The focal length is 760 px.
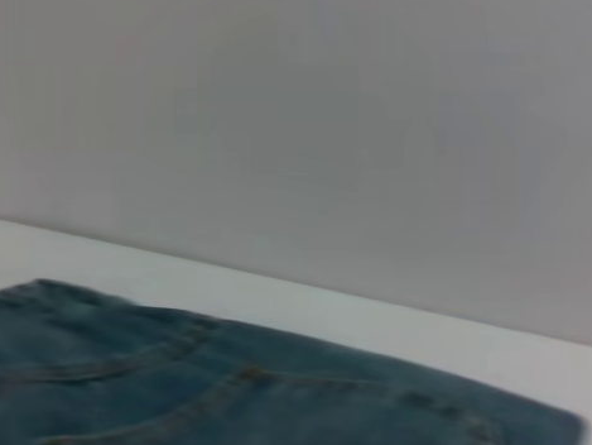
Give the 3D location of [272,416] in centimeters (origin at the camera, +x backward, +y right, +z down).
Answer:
(-32.2, -1.0, 8.1)

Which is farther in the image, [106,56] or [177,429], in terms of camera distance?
[106,56]

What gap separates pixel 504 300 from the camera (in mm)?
385

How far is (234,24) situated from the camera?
0.415m

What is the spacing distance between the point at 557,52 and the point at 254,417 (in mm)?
200

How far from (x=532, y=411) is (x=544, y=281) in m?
0.075

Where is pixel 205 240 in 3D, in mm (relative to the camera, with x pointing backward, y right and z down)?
(-487, -58, 12)

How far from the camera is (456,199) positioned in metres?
0.379

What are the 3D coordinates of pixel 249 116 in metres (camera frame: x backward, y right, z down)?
(-0.432, -0.027, -0.060)

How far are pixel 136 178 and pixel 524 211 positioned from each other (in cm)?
25.6

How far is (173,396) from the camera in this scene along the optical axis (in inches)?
13.28

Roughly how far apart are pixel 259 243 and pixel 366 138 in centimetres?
10.6

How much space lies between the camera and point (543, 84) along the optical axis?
1.100ft

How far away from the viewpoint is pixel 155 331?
387 millimetres

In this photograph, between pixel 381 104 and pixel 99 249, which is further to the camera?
pixel 99 249

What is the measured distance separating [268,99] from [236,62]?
0.027 metres

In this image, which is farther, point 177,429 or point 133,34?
point 133,34

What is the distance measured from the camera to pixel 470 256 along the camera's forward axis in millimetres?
386

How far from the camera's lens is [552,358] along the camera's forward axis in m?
0.362

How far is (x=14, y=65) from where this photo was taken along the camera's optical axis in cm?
52.6

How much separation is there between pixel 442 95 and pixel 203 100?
15.0cm
